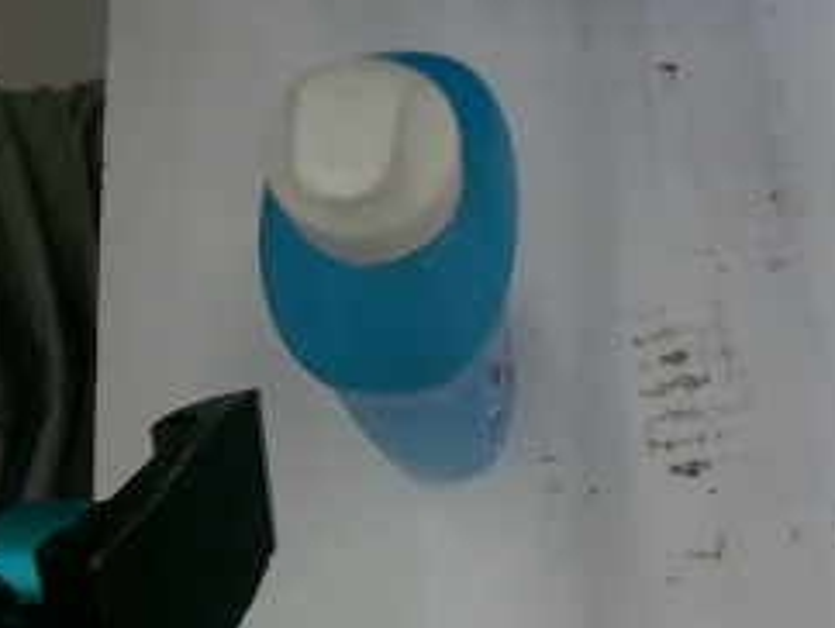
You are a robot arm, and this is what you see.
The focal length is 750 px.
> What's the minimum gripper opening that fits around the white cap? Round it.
Approx. 3 centimetres.
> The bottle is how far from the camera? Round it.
Approx. 12 centimetres.
